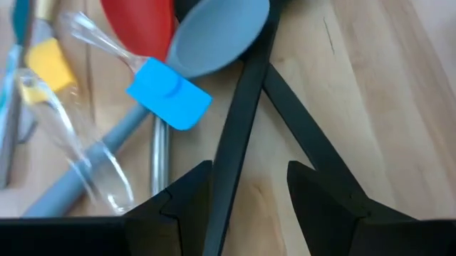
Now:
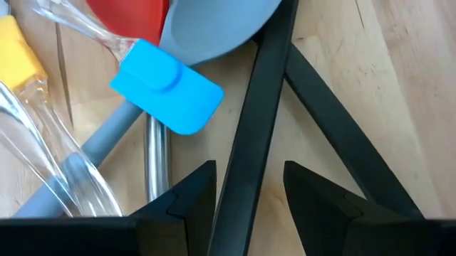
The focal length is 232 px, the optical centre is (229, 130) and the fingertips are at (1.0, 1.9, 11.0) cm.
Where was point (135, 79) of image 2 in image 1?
[146, 86]
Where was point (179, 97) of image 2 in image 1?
[178, 102]
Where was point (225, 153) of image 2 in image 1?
[213, 149]
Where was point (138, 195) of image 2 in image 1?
[143, 180]
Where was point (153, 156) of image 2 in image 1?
[157, 150]
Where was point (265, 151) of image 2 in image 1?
[244, 148]
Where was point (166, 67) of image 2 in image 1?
[169, 79]
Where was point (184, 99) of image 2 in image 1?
[182, 103]
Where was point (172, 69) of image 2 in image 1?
[174, 81]
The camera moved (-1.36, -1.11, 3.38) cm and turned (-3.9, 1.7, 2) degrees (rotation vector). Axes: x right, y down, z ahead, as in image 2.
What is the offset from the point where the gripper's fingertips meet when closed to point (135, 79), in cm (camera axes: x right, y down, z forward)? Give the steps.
In image 1: (146, 86)
Lens distortion: small
With the camera's turn undone = (146, 86) rotated by (3.9, -1.7, -2) degrees = (135, 72)
Parallax in y = 72 - 79 = -7 px, too small to triangulate
Estimated depth ~ 11.5 cm
Right of the camera = (x - centre x) * depth / focal length = (135 - 229) * 11.5 / 232 = -4.7 cm
Down from the camera = (y - centre y) * depth / focal length = (79 - 130) * 11.5 / 232 = -2.5 cm
Offset = (right, down, depth) - fingertips = (-4.7, -2.5, 11.5) - (1.0, 1.9, 11.0) = (-5.7, -4.4, 0.5) cm
If I closed now, would that point be between the fingertips? no
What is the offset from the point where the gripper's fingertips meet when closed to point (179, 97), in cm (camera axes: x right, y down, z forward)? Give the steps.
In image 1: (178, 102)
Lens distortion: small
With the camera's turn undone = (178, 102) rotated by (3.9, -1.7, -2) degrees = (169, 88)
Parallax in x = 169 - 179 = -10 px
Pixels from centre = 169 - 229 = -60 px
Depth = (focal length * move right - pixels from centre * move ahead) / parallax = (232 * (-1.36) - (-60) * 3.38) / (-10) = (-315.52 - (-202.8)) / (-10) = -112.72 / (-10) = 11.3 cm
Right of the camera = (x - centre x) * depth / focal length = (179 - 229) * 11.3 / 232 = -2.4 cm
Down from the camera = (y - centre y) * depth / focal length = (97 - 130) * 11.3 / 232 = -1.6 cm
Offset = (right, down, depth) - fingertips = (-2.4, -1.6, 11.3) - (1.0, 1.9, 11.0) = (-3.4, -3.5, 0.3) cm
If I closed now, would that point be between the fingertips? no
